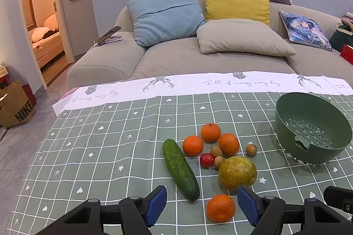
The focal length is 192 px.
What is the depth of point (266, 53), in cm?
78.6
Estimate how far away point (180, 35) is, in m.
0.993
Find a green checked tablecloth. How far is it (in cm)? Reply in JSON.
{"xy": [98, 152], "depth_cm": 41.5}
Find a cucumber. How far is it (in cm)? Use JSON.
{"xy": [180, 169], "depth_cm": 33.8}
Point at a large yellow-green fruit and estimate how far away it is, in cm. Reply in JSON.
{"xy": [237, 172], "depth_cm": 30.5}
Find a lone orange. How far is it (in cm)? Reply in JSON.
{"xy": [220, 208], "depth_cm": 28.4}
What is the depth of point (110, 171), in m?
0.377
